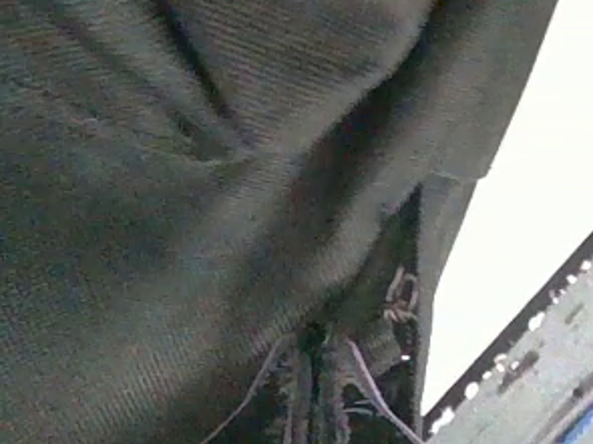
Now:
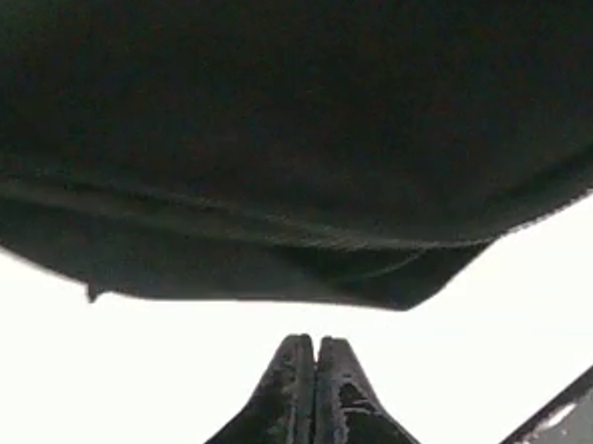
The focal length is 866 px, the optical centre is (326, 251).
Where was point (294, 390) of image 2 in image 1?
on the gripper
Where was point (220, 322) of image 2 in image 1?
out of view
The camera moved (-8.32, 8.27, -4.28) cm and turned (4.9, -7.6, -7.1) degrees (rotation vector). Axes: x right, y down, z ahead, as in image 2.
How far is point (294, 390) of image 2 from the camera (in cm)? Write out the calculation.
Same point in image 1: it moves with the camera, so can't triangulate
Depth ≈ 11.4 cm
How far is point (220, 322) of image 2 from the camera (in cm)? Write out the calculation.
Same point in image 1: out of view, so can't triangulate
Depth ≈ 26.9 cm
